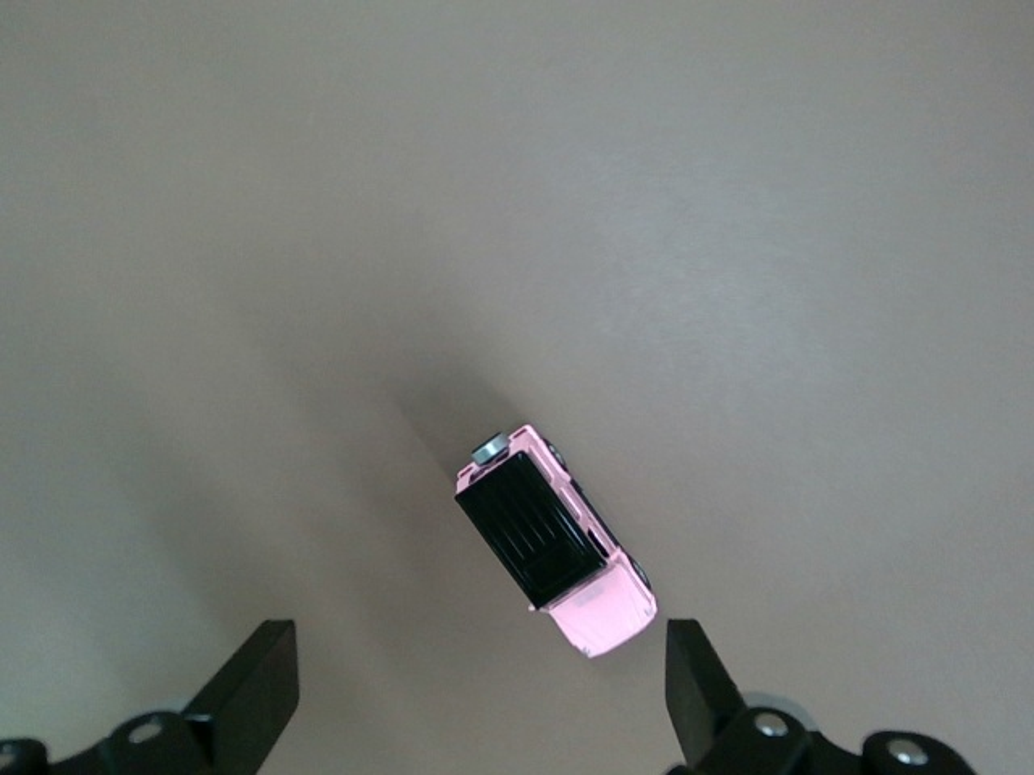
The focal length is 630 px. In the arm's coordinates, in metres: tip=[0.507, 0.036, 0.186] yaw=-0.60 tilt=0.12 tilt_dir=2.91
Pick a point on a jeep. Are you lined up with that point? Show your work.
Jeep: at (553, 541)
Where the gripper would land: (531, 486)
Offset right in the image ≈ 0.010 m
Offset up in the image ≈ -0.027 m
Image right, in the arm's axes = (cos(yaw), sin(yaw)) = (cos(-0.60), sin(-0.60)) = (0.825, -0.565)
Image up, in the arm's axes = (-sin(yaw), cos(yaw)) = (0.565, 0.825)
Move = offset right × image right + offset up × image up = 0.010 × (0.825, -0.565) + (-0.027) × (0.565, 0.825) = (-0.007, -0.028) m
New position = tip + move = (0.507, 0.036) + (-0.007, -0.028) = (0.500, 0.008) m
Length of the move = √((-0.007)² + (-0.028)²) = 0.029 m
Lined up (within 0.02 m)? 0.029 ≥ 0.02, so no
